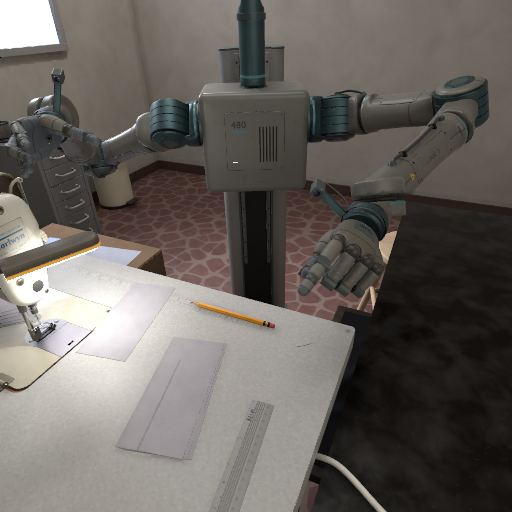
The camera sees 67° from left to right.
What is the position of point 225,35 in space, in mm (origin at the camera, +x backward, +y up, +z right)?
(-2670, 1538, -213)

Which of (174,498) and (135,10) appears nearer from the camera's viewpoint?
(174,498)

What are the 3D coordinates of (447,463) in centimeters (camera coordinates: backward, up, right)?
(-45.4, -24.6, 22.7)

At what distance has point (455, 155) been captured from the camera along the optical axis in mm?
2439

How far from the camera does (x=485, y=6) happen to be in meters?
2.028

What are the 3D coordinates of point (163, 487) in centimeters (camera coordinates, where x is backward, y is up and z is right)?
(-39.4, -23.8, -9.5)

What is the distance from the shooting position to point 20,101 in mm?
2239

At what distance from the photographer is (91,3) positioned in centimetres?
253.3

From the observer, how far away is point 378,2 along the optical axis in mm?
2213

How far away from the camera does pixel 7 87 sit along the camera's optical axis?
2157 millimetres

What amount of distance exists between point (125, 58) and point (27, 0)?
79.5 centimetres

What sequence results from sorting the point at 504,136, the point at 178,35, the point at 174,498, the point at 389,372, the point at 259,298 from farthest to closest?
the point at 178,35 > the point at 504,136 > the point at 259,298 > the point at 389,372 > the point at 174,498

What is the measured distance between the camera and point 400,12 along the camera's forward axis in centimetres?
219.3

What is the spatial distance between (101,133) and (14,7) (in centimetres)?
87.8

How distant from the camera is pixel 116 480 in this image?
40.2 cm

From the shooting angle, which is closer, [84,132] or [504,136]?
[84,132]

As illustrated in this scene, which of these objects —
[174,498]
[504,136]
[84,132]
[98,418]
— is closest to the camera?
[174,498]

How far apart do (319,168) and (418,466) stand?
2592 millimetres

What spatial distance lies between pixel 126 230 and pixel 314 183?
213.2 centimetres

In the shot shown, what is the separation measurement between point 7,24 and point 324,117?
2.121 meters

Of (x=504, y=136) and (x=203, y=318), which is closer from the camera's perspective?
(x=203, y=318)

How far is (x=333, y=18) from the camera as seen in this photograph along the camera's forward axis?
2.347m

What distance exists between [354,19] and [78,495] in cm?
265.3
